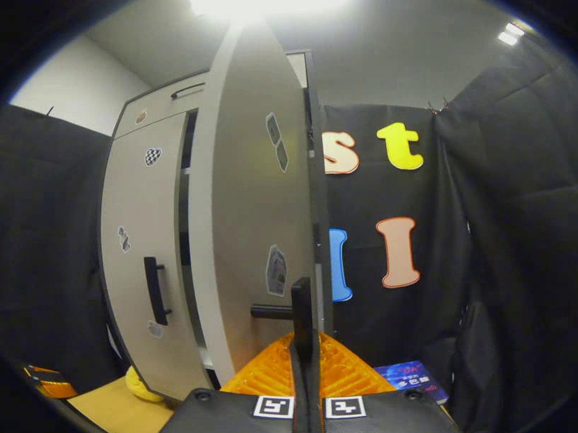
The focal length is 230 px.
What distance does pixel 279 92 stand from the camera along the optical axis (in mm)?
224

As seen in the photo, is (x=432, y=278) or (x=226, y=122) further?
(x=432, y=278)

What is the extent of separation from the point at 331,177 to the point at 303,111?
57.4 centimetres

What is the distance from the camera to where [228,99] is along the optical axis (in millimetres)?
127

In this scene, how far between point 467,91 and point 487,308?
1.019 meters

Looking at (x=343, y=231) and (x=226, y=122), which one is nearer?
(x=226, y=122)

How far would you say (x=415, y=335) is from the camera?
761 mm

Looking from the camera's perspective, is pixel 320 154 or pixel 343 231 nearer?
pixel 320 154

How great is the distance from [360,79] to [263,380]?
1.408 metres

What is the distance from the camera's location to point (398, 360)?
0.747m

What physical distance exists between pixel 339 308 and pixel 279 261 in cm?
74.7

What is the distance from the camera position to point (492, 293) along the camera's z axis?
0.547 metres

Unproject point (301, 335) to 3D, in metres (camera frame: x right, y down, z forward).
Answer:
(0.005, 0.071, 0.105)

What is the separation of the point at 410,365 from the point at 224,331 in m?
0.775

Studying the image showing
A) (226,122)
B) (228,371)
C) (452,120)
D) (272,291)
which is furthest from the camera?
(452,120)

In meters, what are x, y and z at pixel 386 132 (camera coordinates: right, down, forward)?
(0.440, -0.457, 0.927)

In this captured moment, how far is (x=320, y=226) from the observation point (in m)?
0.325

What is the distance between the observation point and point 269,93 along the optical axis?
197 mm

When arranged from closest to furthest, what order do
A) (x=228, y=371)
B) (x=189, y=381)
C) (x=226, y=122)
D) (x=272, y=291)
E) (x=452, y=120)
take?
(x=228, y=371)
(x=226, y=122)
(x=272, y=291)
(x=189, y=381)
(x=452, y=120)

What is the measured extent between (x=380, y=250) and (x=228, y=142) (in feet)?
2.722

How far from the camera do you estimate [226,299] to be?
0.350ft

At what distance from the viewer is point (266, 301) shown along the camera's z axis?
0.488 feet

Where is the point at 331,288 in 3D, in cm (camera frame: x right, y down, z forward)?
(6.3, 12.1, 31.7)
